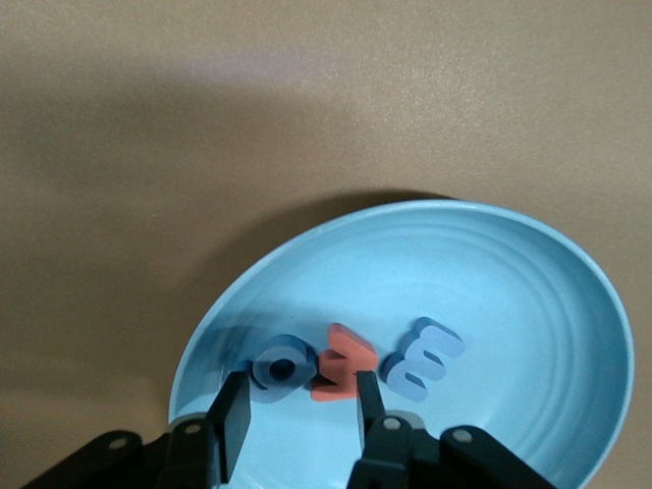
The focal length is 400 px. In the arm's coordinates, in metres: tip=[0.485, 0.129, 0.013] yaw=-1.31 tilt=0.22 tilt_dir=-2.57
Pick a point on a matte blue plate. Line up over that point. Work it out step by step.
Matte blue plate: at (530, 305)
Going straight down, the gripper lands at: (302, 382)
Error right in the picture ~ 0.103 m
Error up in the picture ~ 0.027 m
Picture right, in the arm's axes = (cos(yaw), sin(yaw)) = (cos(-1.31), sin(-1.31)) = (0.258, -0.966)
Picture up, in the arm's axes = (-sin(yaw), cos(yaw)) = (0.966, 0.258)
Move = error right * picture right + error up * picture up = 0.103 * (0.258, -0.966) + 0.027 * (0.966, 0.258) = (0.053, -0.093) m
Goal = tip + move = (0.485, 0.129) + (0.053, -0.093) = (0.538, 0.036) m
Length of the move = sqrt(0.053**2 + (-0.093)**2) = 0.107 m
Already lined up (within 0.02 m)? 0.107 >= 0.02, so no
